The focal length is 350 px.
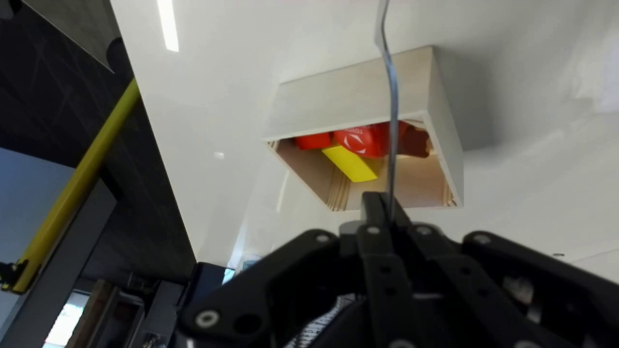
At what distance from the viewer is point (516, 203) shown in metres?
0.406

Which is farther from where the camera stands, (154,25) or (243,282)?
(154,25)

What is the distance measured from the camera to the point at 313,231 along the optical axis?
12.4cm

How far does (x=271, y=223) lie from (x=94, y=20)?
1.431 m

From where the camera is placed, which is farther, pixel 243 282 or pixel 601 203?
pixel 601 203

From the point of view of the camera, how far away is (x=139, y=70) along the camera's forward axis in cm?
33.8

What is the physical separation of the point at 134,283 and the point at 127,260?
0.672 meters

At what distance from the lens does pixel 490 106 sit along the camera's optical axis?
11.26 inches

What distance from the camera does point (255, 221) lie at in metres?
0.626

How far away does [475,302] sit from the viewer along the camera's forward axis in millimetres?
84

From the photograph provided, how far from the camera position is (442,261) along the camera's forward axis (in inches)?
3.99

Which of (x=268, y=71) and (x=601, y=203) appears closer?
(x=268, y=71)

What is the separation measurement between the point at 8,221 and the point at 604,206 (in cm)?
329.0

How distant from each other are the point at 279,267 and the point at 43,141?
10.570ft

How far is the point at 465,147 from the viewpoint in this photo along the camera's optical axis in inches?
13.31

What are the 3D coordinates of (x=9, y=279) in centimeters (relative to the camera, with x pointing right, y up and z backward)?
(-98.8, -34.1, -116.0)

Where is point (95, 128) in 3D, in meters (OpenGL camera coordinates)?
(-1.404, 0.306, -2.307)
